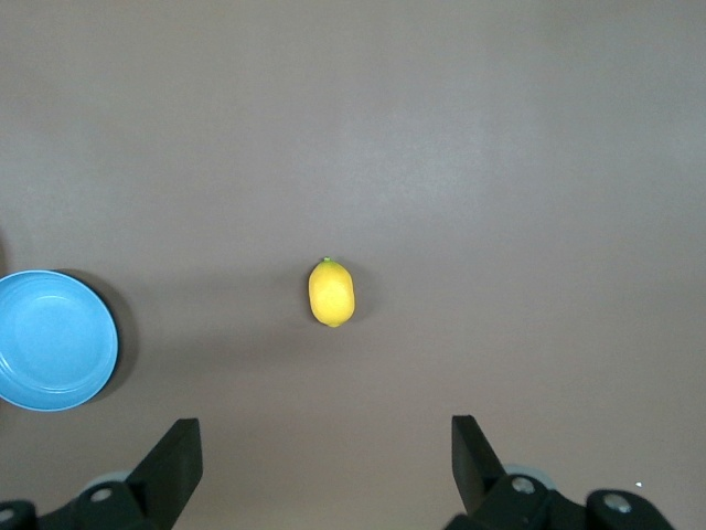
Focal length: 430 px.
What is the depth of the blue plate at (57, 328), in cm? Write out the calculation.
Real size ≈ 19.3 cm
Edge pixels: (59, 273), (59, 410)
Size in pixels = 410 - 273 = 137 px
Distance from the camera = focal length · real size / size in pixels = 430 · 19.3 / 137 = 60.6 cm
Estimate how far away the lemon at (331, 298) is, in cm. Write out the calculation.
Real size ≈ 9.1 cm
Edge pixels: (327, 257), (335, 326)
Size in pixels = √((335 - 327)² + (326 - 257)²) = 69 px
Distance from the camera = focal length · real size / size in pixels = 430 · 9.1 / 69 = 56.7 cm
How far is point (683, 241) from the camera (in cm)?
60.8
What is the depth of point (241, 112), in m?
0.572
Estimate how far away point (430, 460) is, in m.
0.640
